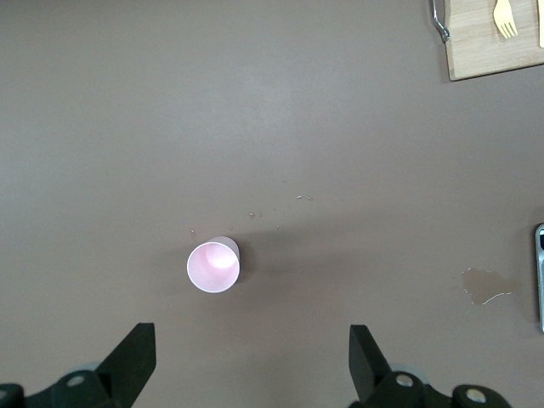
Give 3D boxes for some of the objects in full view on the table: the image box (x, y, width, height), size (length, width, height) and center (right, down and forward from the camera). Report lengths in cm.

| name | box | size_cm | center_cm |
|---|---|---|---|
| pink cup | [187, 236, 53, 57] | [8.0, 7.4, 7.1] | [-8.9, 8.7, 52.2] |

